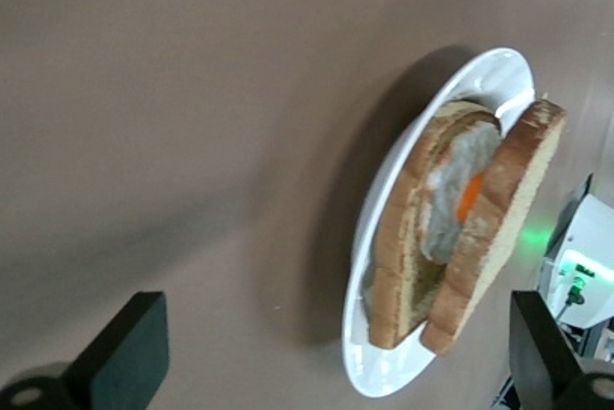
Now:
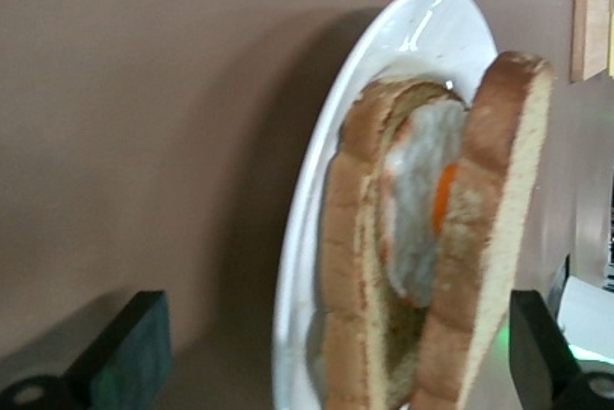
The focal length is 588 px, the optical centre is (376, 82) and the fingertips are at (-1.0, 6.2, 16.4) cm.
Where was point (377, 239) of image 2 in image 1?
[416, 227]
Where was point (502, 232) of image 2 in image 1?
[502, 235]
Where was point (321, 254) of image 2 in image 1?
[377, 232]
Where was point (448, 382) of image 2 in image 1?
[449, 324]
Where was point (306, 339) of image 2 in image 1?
[362, 283]
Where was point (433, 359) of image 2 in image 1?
[442, 309]
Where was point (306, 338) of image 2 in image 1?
[362, 282]
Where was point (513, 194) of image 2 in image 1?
[514, 213]
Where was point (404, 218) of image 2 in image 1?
[436, 215]
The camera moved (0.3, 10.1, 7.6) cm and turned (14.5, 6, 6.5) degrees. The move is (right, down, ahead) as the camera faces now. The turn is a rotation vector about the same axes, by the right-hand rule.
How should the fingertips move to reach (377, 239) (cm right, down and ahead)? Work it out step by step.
Same point in image 1: (416, 227)
Lens distortion: small
Without the rotation = (416, 227) rotated by (-14.5, -6, -6.5) degrees = (382, 396)
Shift in y = 396 - 239 = 157 px
Pixels from centre = 396 - 82 = 314 px
Depth = (focal length * move down - pixels from centre * move ahead) / shift = (588 * 10.1 - 314 * 7.6) / 157 = (5938.8 - 2386.4) / 157 = 3552.4 / 157 = 22.6 cm
Right of the camera = (x - centre x) * depth / focal length = (377 - 376) * 22.6 / 588 = 0.0 cm
Down from the camera = (y - centre y) * depth / focal length = (239 - 82) * 22.6 / 588 = 6.0 cm
From the fingertips = (right, down, depth) - fingertips = (0.0, 6.0, 22.6) - (-1.0, 6.2, 16.4) = (1.0, -0.2, 6.2) cm
Between the fingers? no
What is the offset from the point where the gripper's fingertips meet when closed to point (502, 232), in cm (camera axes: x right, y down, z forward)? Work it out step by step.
Same point in image 1: (502, 235)
Lens distortion: small
Without the rotation = (502, 235) rotated by (-14.5, -6, -6.5) degrees = (475, 390)
Shift in y = 390 - 232 = 158 px
Pixels from centre = 390 - 82 = 308 px
Depth = (focal length * move down - pixels from centre * move ahead) / shift = (588 * 10.1 - 308 * 7.6) / 158 = (5938.8 - 2340.8) / 158 = 3598 / 158 = 22.8 cm
Right of the camera = (x - centre x) * depth / focal length = (502 - 376) * 22.8 / 588 = 4.9 cm
Down from the camera = (y - centre y) * depth / focal length = (232 - 82) * 22.8 / 588 = 5.8 cm
From the fingertips = (right, down, depth) - fingertips = (4.9, 5.8, 22.8) - (-1.0, 6.2, 16.4) = (5.9, -0.4, 6.4) cm
Between the fingers? no
